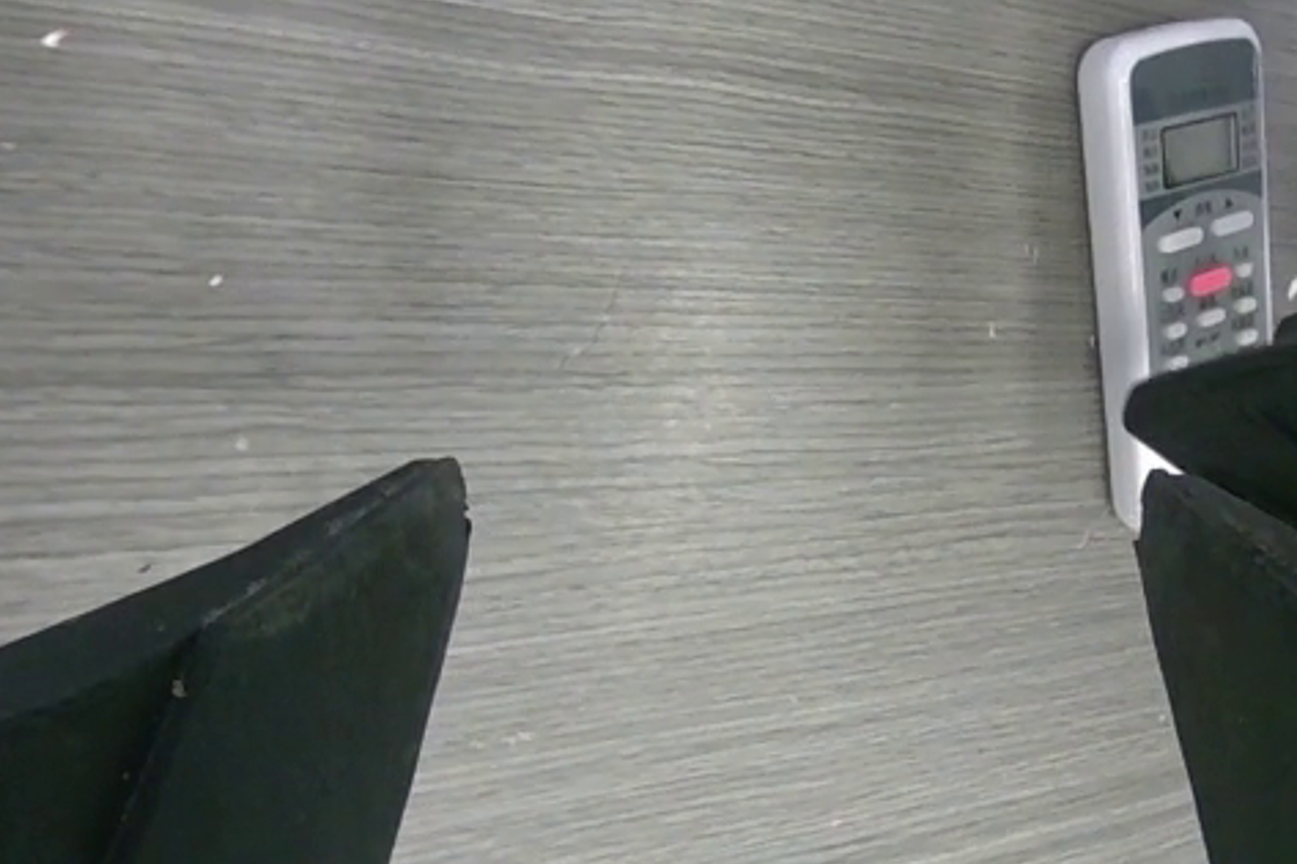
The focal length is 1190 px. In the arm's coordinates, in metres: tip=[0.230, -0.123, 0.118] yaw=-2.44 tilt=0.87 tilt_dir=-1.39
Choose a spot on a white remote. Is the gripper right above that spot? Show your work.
White remote: pixel (1172, 78)
Spot straight below the gripper: (530, 373)
Offset right in the image ≈ 0.156 m
Offset up in the image ≈ 0.064 m
Image right, in the arm's axes = (cos(yaw), sin(yaw)) = (cos(-2.44), sin(-2.44)) = (-0.764, -0.645)
Image up, in the arm's axes = (-sin(yaw), cos(yaw)) = (0.645, -0.764)
Move = offset right * image right + offset up * image up = 0.156 * (-0.764, -0.645) + 0.064 * (0.645, -0.764) = (-0.078, -0.150) m
Target = tip + move = (0.230, -0.123) + (-0.078, -0.150) = (0.152, -0.273) m
Length of the move = sqrt((-0.078)^2 + (-0.150)^2) = 0.169 m
Lined up (within 0.02 m)? 0.169 >= 0.02, so no
